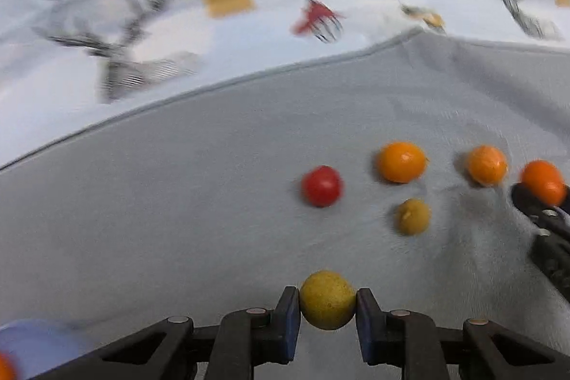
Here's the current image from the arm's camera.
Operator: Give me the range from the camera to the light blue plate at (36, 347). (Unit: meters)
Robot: About 0.180 meters.
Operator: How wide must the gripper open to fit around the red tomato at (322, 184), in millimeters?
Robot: Best guess: 30 millimeters.
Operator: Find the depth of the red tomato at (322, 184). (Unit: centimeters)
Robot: It's roughly 26.6 centimeters from the lens.
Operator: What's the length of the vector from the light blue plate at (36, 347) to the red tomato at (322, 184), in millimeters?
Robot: Best guess: 254 millimeters.
